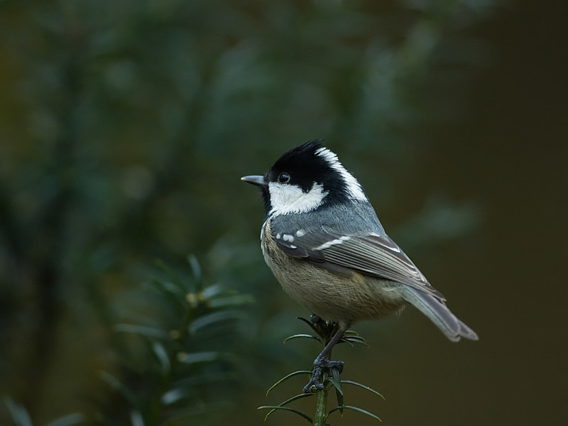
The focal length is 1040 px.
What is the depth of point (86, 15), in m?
0.362
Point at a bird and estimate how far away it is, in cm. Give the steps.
Pixel: (339, 250)
Endpoints: (272, 165), (449, 339)
Size in the image = sqrt((449 - 272)^2 + (339 - 165)^2) = 248 px
Real size ≈ 8.3 cm
Depth = focal length * real size / size in the image = 1040 * 8.3 / 248 = 34.8 cm
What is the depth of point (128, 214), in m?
0.367
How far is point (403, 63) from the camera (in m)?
0.391
